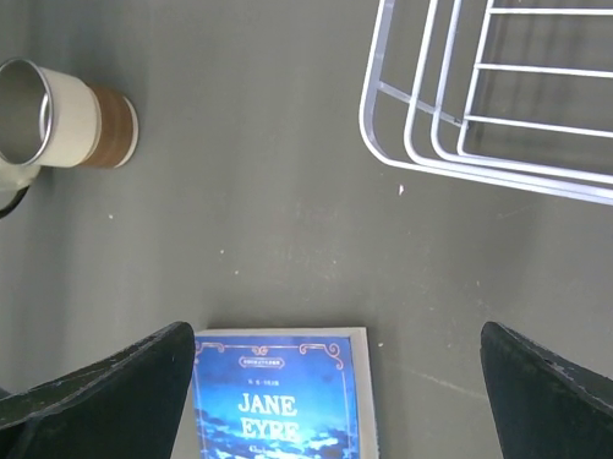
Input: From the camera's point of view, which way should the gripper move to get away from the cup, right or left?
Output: right
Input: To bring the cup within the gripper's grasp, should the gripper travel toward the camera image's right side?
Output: no
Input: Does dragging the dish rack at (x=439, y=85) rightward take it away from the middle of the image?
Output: yes
